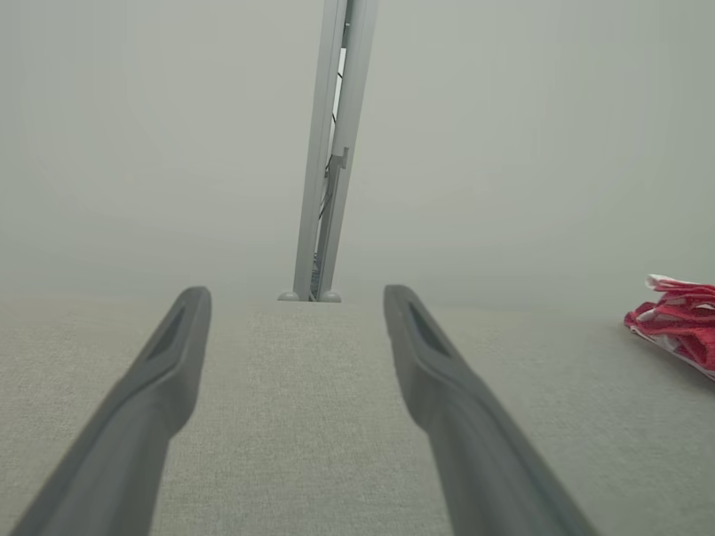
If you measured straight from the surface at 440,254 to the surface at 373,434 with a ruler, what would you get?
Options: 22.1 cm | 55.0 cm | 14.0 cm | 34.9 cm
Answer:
55.0 cm
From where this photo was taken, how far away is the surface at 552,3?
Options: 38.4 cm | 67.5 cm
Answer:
67.5 cm
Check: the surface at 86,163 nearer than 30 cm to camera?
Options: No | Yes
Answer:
No
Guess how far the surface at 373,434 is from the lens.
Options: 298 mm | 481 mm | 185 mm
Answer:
298 mm
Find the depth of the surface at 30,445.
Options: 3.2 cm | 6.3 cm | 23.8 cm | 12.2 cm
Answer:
23.8 cm
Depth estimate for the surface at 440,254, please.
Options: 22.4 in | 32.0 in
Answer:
32.0 in
